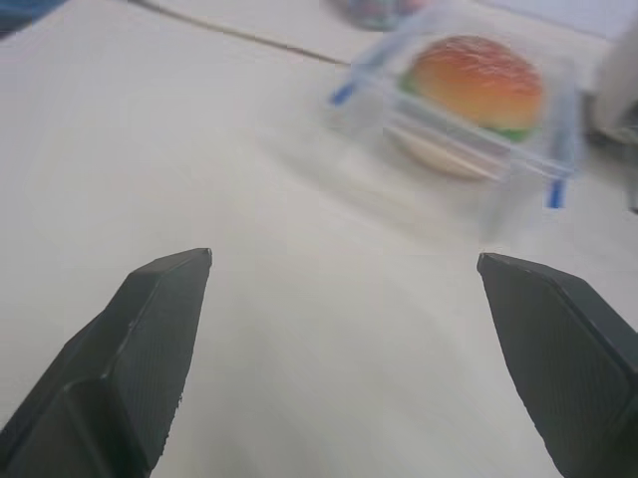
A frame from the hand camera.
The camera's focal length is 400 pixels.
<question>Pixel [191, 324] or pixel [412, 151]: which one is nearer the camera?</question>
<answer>pixel [191, 324]</answer>
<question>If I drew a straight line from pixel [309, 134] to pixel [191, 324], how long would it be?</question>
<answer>approximately 20 cm</answer>
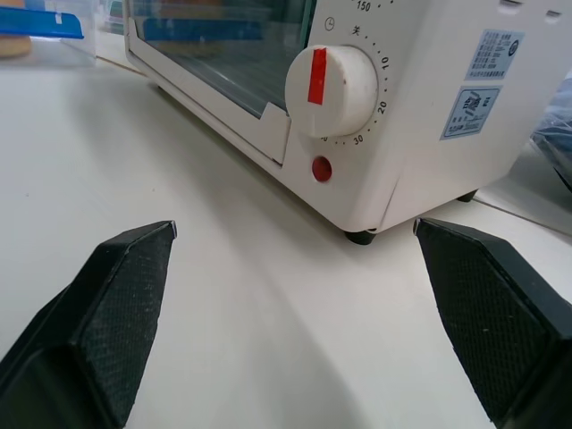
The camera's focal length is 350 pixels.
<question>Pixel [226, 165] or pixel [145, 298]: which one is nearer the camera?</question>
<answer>pixel [145, 298]</answer>
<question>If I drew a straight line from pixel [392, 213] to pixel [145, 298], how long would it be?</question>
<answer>approximately 14 cm</answer>
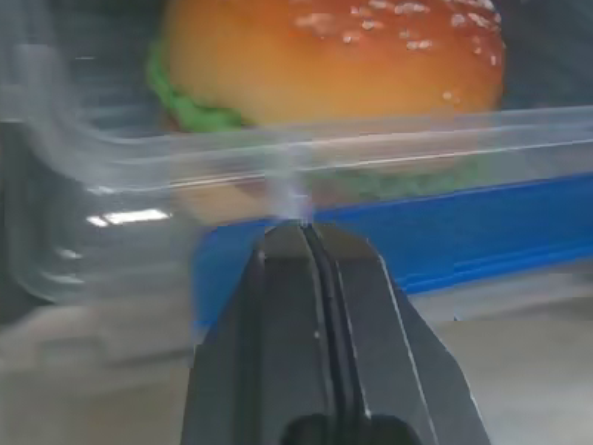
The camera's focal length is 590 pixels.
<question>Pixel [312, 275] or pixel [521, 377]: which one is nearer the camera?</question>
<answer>pixel [312, 275]</answer>
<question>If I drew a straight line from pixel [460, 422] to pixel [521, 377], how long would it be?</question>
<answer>approximately 14 cm</answer>
